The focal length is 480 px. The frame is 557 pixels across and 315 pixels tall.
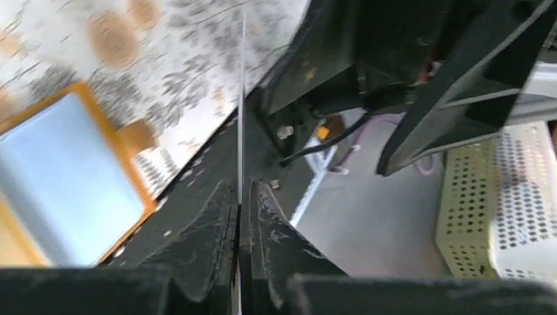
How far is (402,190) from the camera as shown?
2.348 feet

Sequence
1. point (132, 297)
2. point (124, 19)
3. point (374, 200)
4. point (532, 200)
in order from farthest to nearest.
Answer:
point (532, 200) > point (374, 200) > point (124, 19) > point (132, 297)

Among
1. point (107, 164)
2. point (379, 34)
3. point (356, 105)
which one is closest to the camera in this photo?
point (379, 34)

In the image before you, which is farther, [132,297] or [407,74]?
[407,74]

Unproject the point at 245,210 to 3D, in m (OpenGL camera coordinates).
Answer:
(-0.008, -0.012, -0.113)

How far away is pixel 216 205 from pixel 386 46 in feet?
0.536

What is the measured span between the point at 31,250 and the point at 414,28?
0.235 meters

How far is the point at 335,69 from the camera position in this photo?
246 mm

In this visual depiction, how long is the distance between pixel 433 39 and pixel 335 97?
0.257 meters

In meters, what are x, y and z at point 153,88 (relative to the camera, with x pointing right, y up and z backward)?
(-0.097, 0.053, -0.358)

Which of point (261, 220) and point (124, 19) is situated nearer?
point (261, 220)

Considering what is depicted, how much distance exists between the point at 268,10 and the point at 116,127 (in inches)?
9.56

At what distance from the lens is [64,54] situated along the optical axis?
299 millimetres

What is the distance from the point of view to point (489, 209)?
0.766 m

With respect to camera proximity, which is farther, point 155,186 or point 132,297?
point 155,186

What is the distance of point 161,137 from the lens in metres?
0.358

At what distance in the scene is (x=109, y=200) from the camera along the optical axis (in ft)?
0.984

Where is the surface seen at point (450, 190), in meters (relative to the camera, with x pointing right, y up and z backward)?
(0.295, -0.056, -0.843)

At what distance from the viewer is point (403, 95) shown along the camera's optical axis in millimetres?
437

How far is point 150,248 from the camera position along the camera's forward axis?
33.6 centimetres

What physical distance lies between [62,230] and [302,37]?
0.179 m

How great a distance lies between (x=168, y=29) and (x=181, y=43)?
16mm

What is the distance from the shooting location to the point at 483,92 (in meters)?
0.203
